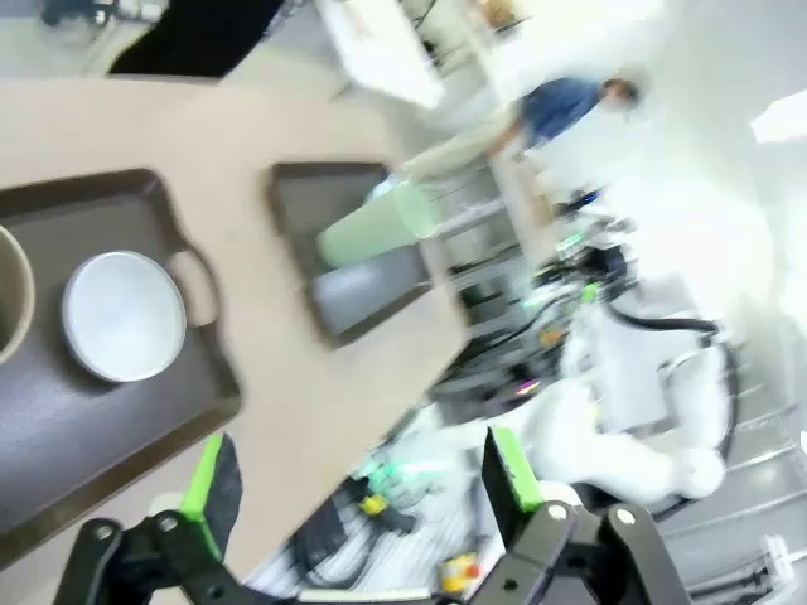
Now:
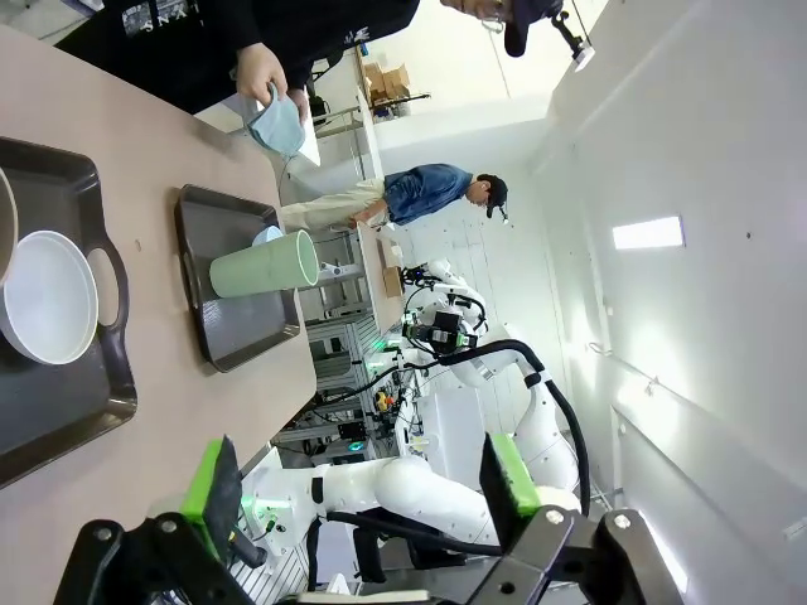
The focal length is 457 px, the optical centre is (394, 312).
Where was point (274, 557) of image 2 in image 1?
[429, 522]
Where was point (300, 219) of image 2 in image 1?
[433, 166]
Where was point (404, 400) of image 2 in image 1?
[569, 334]
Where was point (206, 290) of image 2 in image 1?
[315, 265]
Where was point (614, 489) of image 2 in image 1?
[788, 407]
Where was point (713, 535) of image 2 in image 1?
out of view
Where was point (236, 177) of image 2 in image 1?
[335, 141]
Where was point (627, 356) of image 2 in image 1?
[786, 259]
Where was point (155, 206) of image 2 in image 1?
[245, 192]
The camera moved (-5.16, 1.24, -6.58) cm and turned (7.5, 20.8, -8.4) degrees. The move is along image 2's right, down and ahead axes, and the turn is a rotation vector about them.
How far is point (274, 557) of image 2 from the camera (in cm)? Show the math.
Match in image 1: (429, 522)
Lens distortion: too large to triangulate
Depth by eye ~ 92.9 cm
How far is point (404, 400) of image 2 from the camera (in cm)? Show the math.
Match in image 1: (569, 334)
Lens distortion: too large to triangulate
Depth by eye ~ 289.9 cm
